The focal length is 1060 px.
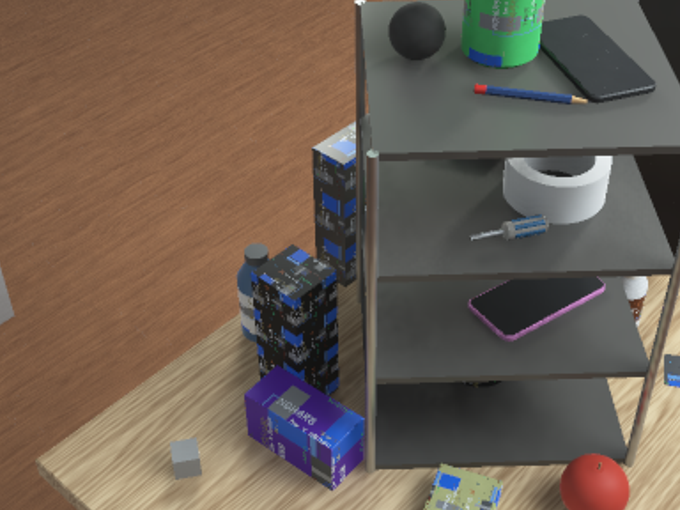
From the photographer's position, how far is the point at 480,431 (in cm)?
126.9

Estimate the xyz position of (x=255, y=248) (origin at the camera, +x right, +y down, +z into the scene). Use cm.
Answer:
(-10.5, -0.8, 132.8)

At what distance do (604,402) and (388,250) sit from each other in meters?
0.403

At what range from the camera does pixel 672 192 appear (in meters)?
1.620

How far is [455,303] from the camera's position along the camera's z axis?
1.220 m

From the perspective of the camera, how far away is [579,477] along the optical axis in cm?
115.1

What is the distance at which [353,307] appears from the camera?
4.732 ft

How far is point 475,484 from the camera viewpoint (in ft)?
3.897

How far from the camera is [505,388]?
1318 mm

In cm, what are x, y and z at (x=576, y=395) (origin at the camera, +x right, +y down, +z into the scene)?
(29.0, 17.2, 130.8)

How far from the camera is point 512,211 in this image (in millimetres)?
1111

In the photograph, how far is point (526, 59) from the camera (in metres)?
1.039

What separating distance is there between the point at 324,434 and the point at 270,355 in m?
0.135

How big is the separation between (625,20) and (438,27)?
0.226 m

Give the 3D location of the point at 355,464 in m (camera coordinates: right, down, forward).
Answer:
(0.018, 0.243, 1.237)
